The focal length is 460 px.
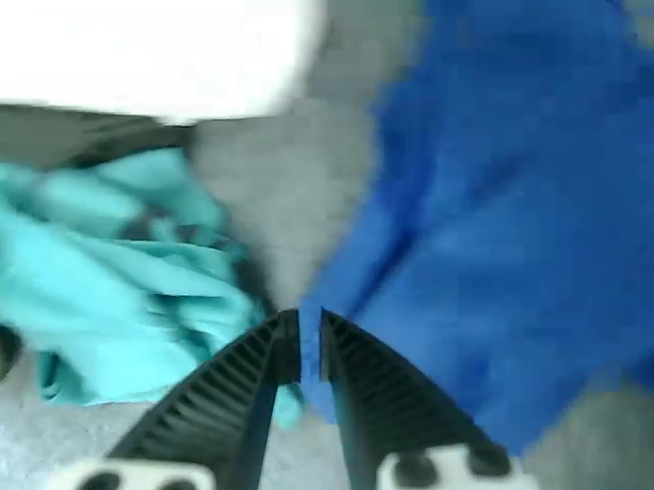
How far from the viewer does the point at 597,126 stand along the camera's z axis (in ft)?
0.66

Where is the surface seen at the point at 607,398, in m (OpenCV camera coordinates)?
(0.139, 0.075, 0.227)

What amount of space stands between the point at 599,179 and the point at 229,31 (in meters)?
0.17

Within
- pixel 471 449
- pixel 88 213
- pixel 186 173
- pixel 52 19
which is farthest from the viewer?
pixel 186 173

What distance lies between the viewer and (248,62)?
6.91 inches

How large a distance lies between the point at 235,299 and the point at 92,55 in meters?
0.11

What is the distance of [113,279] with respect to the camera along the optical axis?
0.18 m

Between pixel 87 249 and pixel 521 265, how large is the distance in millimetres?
189

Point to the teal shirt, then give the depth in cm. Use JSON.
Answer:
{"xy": [113, 265], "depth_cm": 18.4}

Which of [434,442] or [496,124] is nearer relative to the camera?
[434,442]

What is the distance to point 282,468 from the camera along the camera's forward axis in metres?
0.26

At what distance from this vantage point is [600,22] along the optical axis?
194 mm

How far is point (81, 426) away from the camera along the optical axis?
0.26 meters

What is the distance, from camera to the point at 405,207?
8.57 inches

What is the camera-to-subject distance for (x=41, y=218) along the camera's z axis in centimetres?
18.8

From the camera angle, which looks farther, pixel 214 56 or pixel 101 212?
pixel 101 212

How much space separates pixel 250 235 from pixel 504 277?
0.12 m

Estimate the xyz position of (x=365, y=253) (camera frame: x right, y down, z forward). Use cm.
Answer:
(1.9, 0.4, 22.3)
